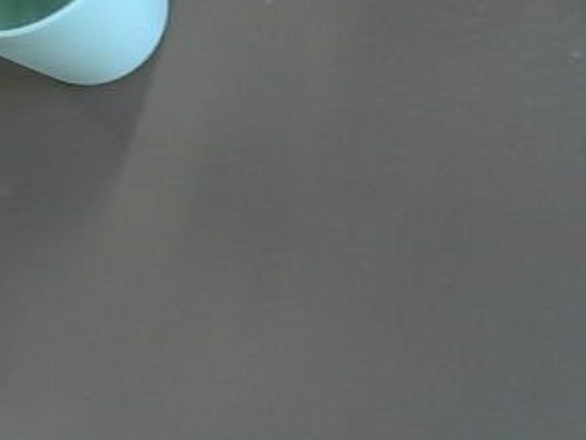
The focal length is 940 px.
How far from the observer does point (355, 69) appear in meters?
0.325

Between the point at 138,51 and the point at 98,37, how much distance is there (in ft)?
0.115

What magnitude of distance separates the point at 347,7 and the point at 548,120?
0.080m

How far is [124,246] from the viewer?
0.326 metres

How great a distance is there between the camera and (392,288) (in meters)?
0.313

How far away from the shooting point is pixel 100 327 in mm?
323

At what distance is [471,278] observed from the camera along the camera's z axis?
1.016 feet

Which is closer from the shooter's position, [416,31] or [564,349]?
[564,349]

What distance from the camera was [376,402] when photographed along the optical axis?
1.011 feet

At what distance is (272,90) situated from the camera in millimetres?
327

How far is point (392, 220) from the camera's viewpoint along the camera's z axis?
0.316 m

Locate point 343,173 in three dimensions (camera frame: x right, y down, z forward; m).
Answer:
(0.017, -0.016, 0.320)

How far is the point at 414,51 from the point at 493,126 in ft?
0.124

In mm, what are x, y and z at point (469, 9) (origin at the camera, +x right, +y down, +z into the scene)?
(61, -73, 323)

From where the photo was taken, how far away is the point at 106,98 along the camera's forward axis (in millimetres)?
335

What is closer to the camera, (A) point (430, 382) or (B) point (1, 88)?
(A) point (430, 382)

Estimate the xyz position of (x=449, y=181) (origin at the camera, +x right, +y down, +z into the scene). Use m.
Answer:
(0.053, -0.013, 0.315)

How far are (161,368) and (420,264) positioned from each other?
94mm

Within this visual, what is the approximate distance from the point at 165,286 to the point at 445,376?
0.098 meters

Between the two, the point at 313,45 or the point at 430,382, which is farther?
the point at 313,45
